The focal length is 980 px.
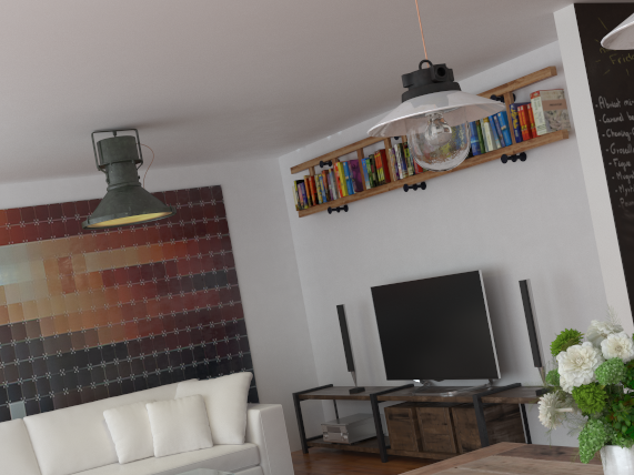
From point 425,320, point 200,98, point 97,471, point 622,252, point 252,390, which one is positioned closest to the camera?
point 622,252

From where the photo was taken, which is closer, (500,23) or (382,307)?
(500,23)

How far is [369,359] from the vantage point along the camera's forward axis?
307 inches

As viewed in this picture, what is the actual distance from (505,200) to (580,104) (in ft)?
4.53

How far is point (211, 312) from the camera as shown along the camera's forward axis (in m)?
8.05

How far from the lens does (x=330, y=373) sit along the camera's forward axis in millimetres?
8311

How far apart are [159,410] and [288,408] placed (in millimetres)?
1930

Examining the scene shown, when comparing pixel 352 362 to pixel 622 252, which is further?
pixel 352 362

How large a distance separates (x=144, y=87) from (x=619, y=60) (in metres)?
2.40

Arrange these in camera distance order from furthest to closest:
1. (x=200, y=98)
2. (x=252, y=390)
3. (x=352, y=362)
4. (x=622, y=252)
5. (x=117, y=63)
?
(x=252, y=390) → (x=352, y=362) → (x=200, y=98) → (x=622, y=252) → (x=117, y=63)

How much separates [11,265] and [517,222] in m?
3.69

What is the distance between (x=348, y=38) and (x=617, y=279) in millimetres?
1777

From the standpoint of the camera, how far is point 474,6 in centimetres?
461

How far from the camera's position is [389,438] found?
24.8 feet

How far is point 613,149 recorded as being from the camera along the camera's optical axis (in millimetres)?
4924

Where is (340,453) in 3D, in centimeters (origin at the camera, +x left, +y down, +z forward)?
(-19, 172, 782)

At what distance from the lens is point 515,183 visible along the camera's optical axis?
618 cm

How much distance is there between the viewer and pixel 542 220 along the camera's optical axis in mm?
6026

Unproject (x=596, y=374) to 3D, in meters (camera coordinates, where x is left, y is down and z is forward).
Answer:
(-0.61, 0.30, 2.14)

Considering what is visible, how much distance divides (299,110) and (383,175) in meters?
0.88

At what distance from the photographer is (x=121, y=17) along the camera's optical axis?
3784mm

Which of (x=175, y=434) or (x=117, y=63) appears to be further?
(x=175, y=434)

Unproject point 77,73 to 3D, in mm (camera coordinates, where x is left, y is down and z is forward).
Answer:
(1099, -750, 4503)
